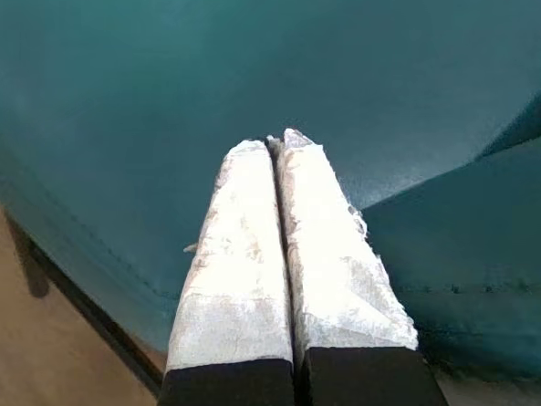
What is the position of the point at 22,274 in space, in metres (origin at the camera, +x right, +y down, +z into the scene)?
(-0.350, 0.100, 0.805)

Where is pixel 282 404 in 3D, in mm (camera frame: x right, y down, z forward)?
(1, 27, 81)

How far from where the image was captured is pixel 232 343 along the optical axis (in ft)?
0.297

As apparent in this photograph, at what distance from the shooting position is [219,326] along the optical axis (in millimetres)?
93

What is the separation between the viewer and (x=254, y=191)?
115 millimetres

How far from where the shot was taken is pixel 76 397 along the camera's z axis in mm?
750

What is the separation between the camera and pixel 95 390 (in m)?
0.758

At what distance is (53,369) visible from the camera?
76.0 centimetres

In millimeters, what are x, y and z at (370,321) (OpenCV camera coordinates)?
(15, 18, 92)

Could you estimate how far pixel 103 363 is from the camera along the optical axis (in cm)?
77.3

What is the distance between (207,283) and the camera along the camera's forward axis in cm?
10.0

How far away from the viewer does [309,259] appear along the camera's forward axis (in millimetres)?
100
